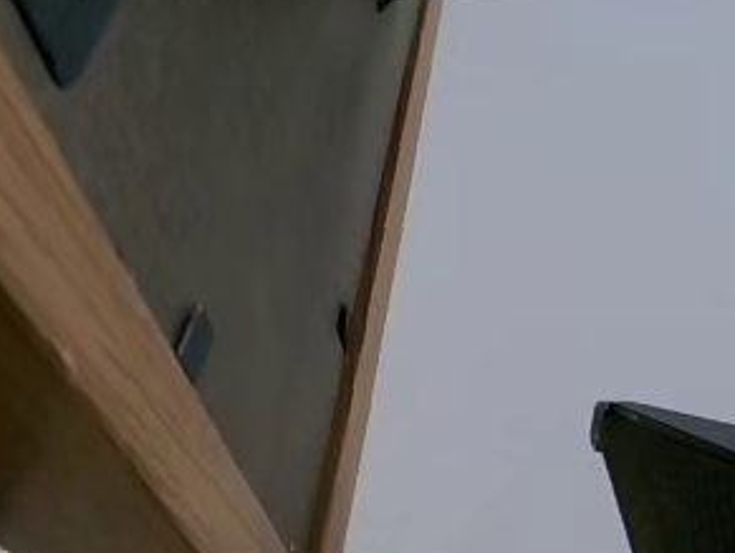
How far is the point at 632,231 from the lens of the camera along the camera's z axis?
0.508 meters

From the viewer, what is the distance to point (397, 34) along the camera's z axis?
18.7 centimetres

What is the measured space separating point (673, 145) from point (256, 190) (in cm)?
43.8

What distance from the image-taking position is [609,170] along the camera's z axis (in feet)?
1.679

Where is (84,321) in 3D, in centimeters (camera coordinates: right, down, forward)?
(-1.9, 0.3, 6.4)

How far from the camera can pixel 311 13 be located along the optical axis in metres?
0.135

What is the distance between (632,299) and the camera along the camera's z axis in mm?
502

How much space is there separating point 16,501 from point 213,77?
0.045 meters

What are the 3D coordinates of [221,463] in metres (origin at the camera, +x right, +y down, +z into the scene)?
(-0.013, 0.017, 0.087)

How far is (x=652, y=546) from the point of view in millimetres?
98

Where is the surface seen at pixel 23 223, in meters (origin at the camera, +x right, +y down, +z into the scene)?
(-0.021, -0.003, 0.059)

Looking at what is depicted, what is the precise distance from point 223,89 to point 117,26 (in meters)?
0.024

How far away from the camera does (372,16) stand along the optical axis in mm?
171

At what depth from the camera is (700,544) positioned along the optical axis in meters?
0.088

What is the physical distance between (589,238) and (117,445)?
1.496 feet

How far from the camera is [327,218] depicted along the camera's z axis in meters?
0.139
